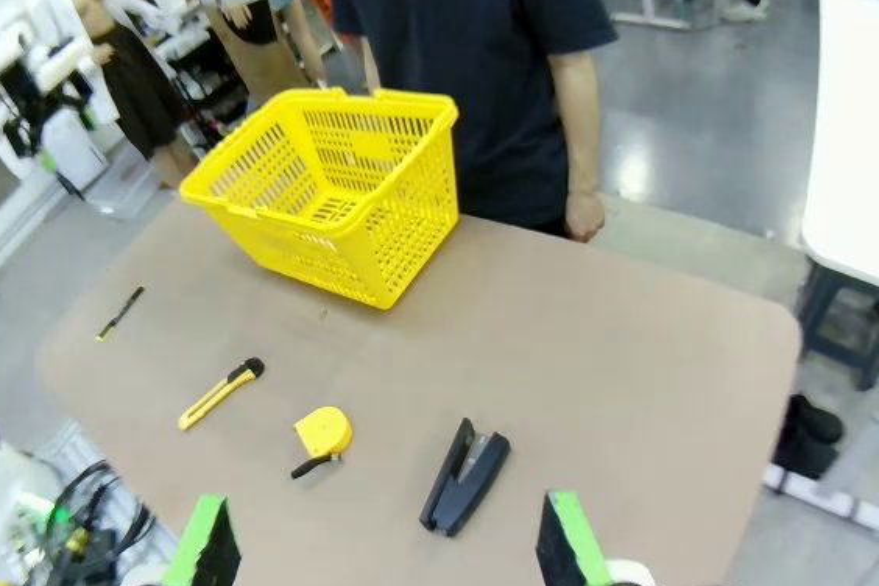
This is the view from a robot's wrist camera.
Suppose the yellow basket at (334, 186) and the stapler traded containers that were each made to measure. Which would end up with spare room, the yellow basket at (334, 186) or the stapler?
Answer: the stapler
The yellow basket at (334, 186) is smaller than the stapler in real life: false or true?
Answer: false
